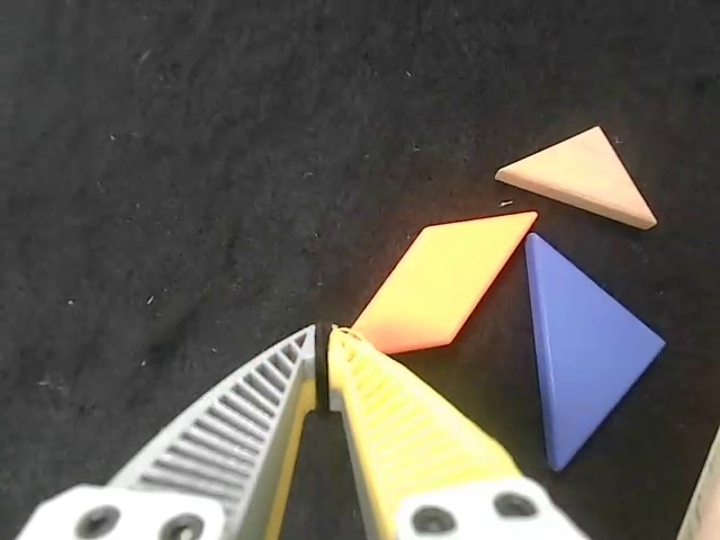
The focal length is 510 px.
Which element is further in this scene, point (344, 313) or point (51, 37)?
point (51, 37)

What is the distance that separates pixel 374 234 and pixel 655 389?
93 mm

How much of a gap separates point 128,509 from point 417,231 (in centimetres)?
11.3

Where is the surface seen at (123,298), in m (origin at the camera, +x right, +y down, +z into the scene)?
(-0.070, 0.011, 0.160)

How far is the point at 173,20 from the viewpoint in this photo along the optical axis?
0.180m

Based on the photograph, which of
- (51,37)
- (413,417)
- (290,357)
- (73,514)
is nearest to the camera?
(73,514)

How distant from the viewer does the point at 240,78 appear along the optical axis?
17.4 centimetres

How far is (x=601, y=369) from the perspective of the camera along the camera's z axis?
0.141 meters

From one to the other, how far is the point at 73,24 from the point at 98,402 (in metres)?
0.131

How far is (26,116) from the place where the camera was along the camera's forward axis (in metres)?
0.174

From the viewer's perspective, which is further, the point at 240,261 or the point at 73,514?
the point at 240,261

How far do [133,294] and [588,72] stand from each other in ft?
0.537

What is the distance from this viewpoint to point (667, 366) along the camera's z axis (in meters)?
0.149

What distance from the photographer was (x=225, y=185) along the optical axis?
0.166m

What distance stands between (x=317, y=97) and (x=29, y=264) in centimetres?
10.7

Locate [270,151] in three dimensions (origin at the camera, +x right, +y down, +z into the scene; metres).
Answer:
(-0.025, -0.037, 0.168)

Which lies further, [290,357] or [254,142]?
[254,142]

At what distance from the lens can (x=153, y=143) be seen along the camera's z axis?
171 millimetres

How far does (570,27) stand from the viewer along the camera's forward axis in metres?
0.174

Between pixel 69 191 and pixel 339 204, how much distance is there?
0.089 m

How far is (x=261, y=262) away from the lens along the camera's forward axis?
160 millimetres

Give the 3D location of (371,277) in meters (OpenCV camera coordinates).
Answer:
(0.008, 0.004, 0.158)

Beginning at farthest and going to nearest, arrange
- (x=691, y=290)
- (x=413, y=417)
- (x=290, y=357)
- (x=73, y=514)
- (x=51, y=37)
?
(x=51, y=37) > (x=691, y=290) > (x=290, y=357) > (x=413, y=417) > (x=73, y=514)
